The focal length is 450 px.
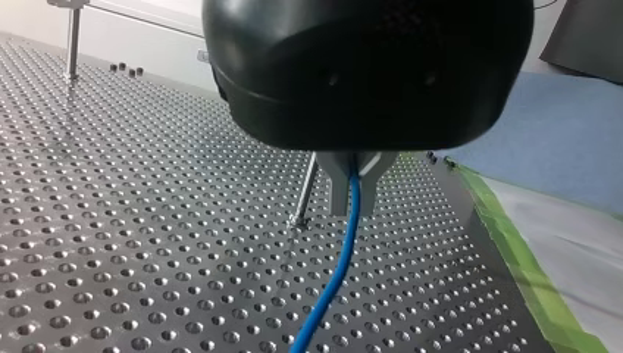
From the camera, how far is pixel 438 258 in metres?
0.40

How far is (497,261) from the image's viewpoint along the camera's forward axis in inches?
16.71

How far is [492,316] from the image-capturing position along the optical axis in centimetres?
32.9

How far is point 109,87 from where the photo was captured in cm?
60.2

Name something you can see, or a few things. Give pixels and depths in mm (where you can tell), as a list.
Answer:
- thin metal post (307,190): 373 mm
- blue cable (334,284)
- perforated table (149,243): 296 mm

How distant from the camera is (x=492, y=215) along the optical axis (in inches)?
21.56

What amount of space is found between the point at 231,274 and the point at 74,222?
0.11m

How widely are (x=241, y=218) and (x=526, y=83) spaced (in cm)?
100.5

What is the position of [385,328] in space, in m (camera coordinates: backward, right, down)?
(-0.280, 0.043, 0.086)

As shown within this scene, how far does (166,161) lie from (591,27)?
1.20 meters

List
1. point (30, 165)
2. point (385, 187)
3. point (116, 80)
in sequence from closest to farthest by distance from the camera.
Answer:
point (30, 165) → point (385, 187) → point (116, 80)

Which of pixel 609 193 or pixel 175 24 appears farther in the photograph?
pixel 175 24

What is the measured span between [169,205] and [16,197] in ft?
0.33

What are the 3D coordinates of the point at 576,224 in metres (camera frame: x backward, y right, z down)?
(-0.649, 0.376, 0.049)

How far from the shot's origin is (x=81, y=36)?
3.855 feet

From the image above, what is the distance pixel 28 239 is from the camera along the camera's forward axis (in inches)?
10.49

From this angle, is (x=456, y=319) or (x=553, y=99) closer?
(x=456, y=319)

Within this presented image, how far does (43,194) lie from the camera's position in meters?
0.32
